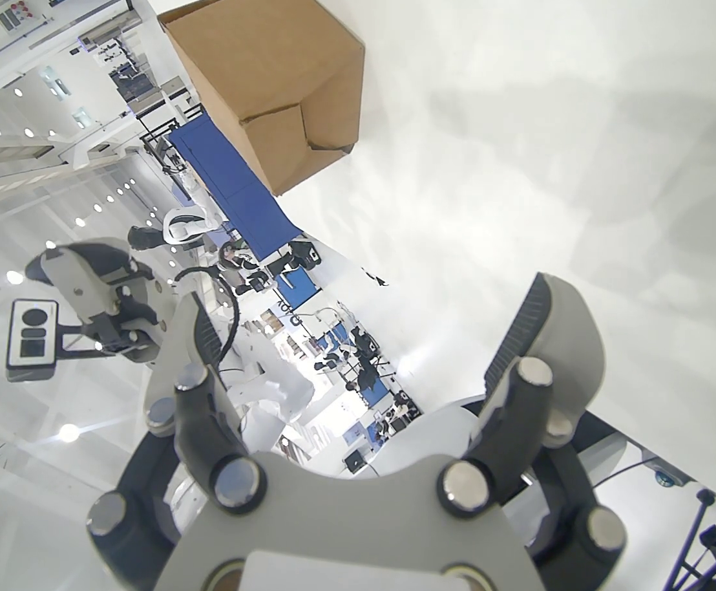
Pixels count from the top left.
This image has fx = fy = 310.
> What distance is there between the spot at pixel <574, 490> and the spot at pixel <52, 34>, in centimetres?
622.7cm
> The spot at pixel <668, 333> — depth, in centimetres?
12.2cm
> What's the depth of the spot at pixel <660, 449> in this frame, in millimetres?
172mm
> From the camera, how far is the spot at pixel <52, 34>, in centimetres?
330.5cm
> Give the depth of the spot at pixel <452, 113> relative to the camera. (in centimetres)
13.7cm
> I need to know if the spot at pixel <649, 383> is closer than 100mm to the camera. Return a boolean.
False
